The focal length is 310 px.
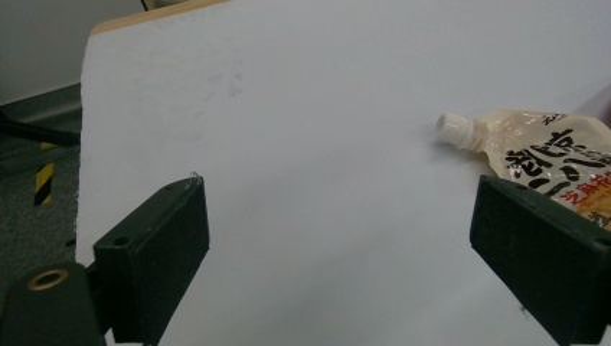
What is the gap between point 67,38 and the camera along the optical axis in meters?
1.14

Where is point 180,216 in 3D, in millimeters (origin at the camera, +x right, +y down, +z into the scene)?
(-32, 11, 80)

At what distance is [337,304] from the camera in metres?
0.15

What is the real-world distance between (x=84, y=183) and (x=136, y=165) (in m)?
0.03

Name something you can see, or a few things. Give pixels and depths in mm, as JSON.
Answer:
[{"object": "spouted pouch", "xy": [554, 152], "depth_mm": 185}]

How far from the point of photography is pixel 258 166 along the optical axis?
0.20m

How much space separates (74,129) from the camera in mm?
1209

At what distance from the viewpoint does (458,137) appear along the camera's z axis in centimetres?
18.7

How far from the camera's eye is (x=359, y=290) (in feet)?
0.49

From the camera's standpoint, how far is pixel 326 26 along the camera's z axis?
12.45 inches

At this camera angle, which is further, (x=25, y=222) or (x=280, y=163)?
(x=25, y=222)

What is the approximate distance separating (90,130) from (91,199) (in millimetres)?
73

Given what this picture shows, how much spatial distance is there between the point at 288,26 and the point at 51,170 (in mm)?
1182

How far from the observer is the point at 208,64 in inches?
11.33

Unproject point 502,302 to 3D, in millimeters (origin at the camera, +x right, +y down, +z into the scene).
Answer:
(89, 59, 141)

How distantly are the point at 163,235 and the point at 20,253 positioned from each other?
1163 millimetres

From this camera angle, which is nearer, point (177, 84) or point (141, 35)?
point (177, 84)

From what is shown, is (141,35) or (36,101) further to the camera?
(36,101)
